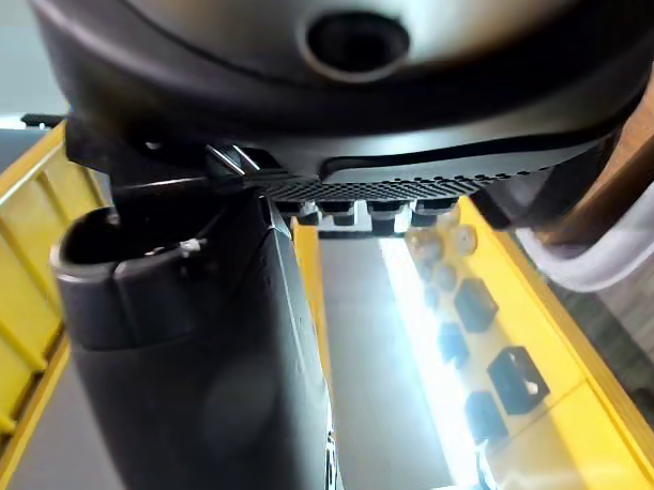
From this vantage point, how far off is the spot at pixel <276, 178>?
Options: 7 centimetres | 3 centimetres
7 centimetres
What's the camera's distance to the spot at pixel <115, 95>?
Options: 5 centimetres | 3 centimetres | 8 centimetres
5 centimetres
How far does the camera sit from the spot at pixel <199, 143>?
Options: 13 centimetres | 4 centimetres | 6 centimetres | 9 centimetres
6 centimetres
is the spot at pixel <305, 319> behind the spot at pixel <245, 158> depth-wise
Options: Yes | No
Yes
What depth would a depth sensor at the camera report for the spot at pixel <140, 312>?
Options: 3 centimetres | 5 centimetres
5 centimetres
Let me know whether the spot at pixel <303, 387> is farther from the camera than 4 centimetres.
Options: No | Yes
Yes
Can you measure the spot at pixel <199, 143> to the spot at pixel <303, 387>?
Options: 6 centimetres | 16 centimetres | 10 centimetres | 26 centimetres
6 centimetres
